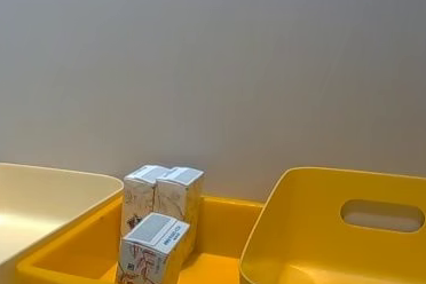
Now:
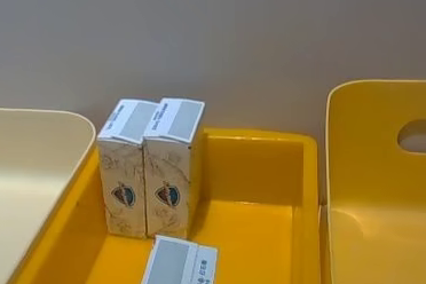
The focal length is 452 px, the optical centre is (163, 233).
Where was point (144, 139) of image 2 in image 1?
[157, 180]
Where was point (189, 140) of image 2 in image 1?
[187, 184]
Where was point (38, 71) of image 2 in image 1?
[92, 145]
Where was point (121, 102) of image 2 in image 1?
[145, 166]
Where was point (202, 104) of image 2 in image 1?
[201, 172]
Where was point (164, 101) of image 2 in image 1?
[174, 168]
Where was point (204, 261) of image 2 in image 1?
[178, 227]
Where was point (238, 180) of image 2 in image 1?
[223, 237]
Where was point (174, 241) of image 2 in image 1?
[162, 216]
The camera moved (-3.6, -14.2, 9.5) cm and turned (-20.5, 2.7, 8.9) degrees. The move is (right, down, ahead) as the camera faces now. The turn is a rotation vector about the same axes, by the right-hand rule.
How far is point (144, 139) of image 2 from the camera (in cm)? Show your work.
In image 1: (157, 180)
Lens distortion: small
Corrected for the turn = (157, 180) rotated by (20.5, -2.7, -8.9) degrees = (111, 5)
Disparity in y = 5 − 139 = -134 px
Pixels from centre = 5 − 233 = -228 px
Depth = (focal length × move down − pixels from centre × move ahead) ÷ disparity = (452 × (-14.2) − (-228) × 9.5) ÷ (-134) = (-6418.4 − (-2166)) ÷ (-134) = -4252.4 ÷ (-134) = 31.7 cm
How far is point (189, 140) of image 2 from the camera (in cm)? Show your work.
In image 1: (187, 184)
Lens distortion: small
Corrected for the turn = (187, 184) rotated by (20.5, -2.7, -8.9) degrees = (145, 5)
Disparity in y = 5 − 140 = -135 px
Pixels from centre = 5 − 233 = -228 px
Depth = (focal length × move down − pixels from centre × move ahead) ÷ disparity = (452 × (-14.2) − (-228) × 9.5) ÷ (-135) = (-6418.4 − (-2166)) ÷ (-135) = -4252.4 ÷ (-135) = 31.5 cm
